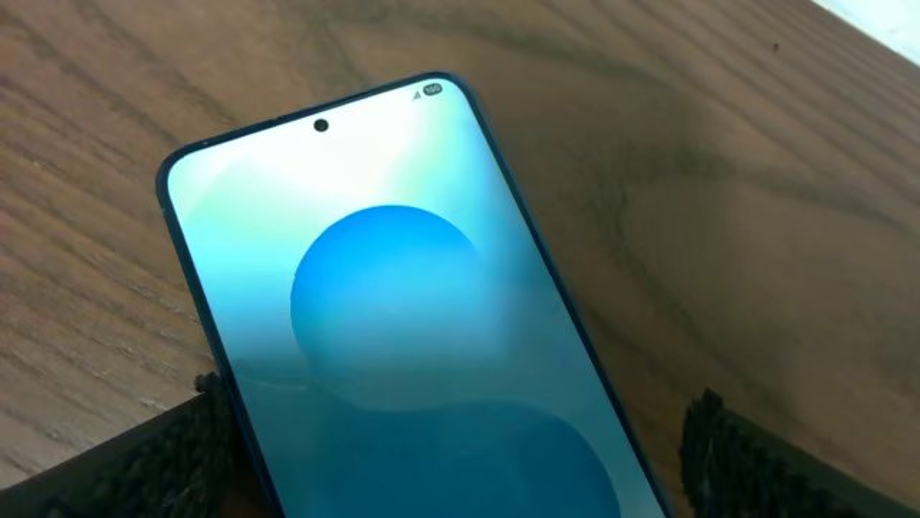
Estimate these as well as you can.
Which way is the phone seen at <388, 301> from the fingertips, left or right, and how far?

left: 0.015 m

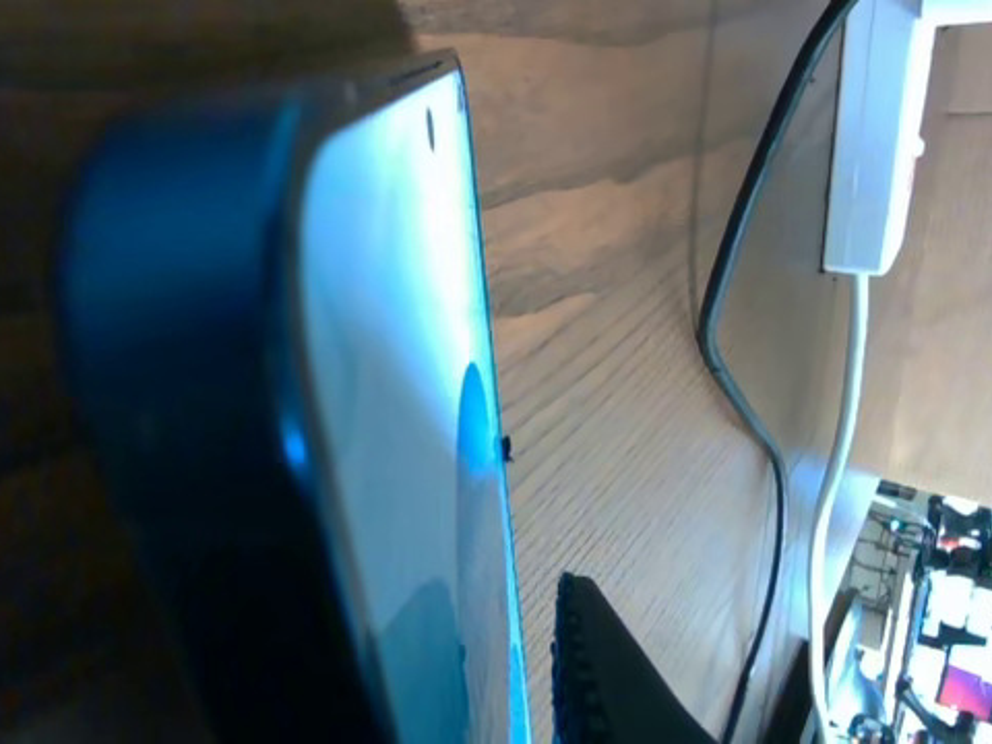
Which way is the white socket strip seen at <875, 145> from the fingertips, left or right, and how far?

right: 0.151 m

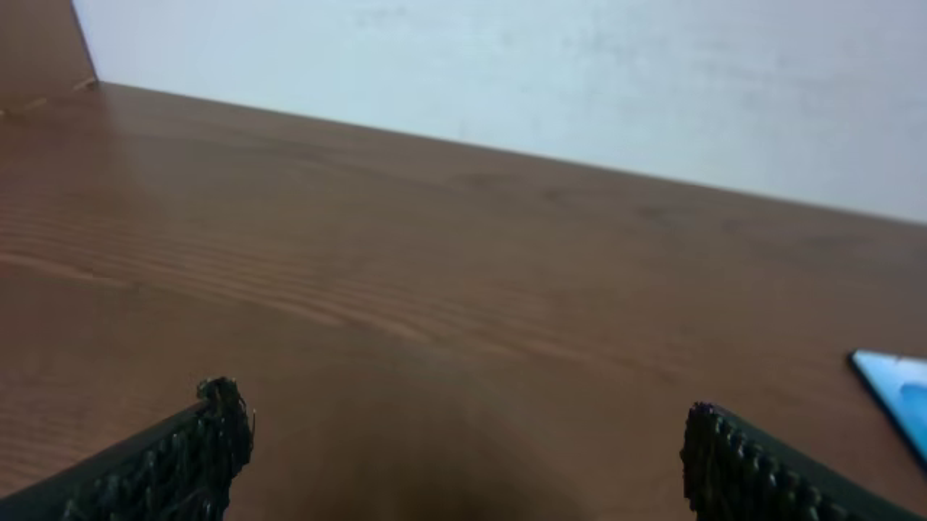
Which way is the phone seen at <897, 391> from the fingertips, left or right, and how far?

right: 0.316 m

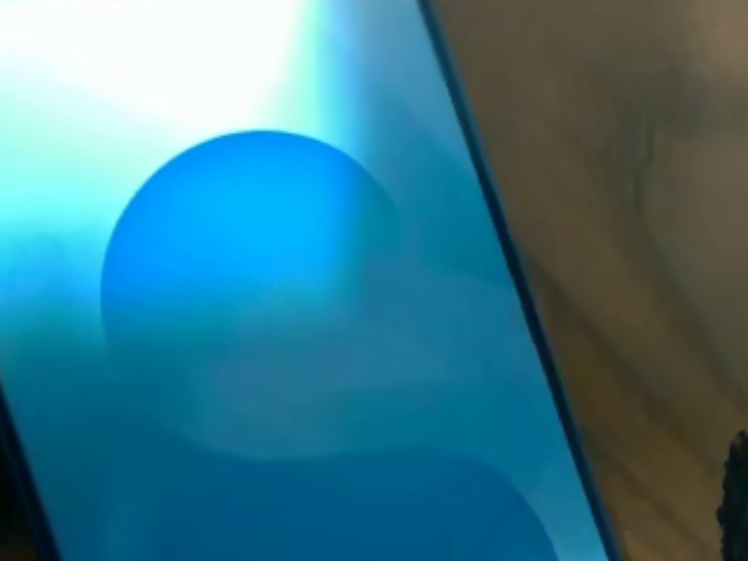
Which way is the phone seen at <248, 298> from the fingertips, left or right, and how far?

left: 0.015 m

